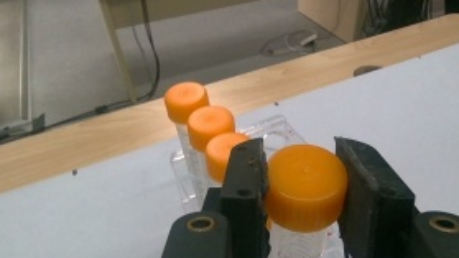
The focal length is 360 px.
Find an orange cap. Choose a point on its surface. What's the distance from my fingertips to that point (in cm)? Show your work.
Where the fingertips would meet: at (293, 187), depth ≈ 11.4 cm
Orange cap: at (186, 94), depth ≈ 17.0 cm
Forward = object depth - fingertip depth = 17.0 - 11.4 = 5.6 cm
Right of the fingertips ≈ -4.6 cm
Down from the fingertips ≈ -4.1 cm
Straight-line distance = √(forward² + right² + down²) = √(5.6² + (-4.6)² + (-4.1)²) = 8.3 cm
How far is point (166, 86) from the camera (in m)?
1.646
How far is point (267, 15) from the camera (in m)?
2.211
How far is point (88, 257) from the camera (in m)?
0.246
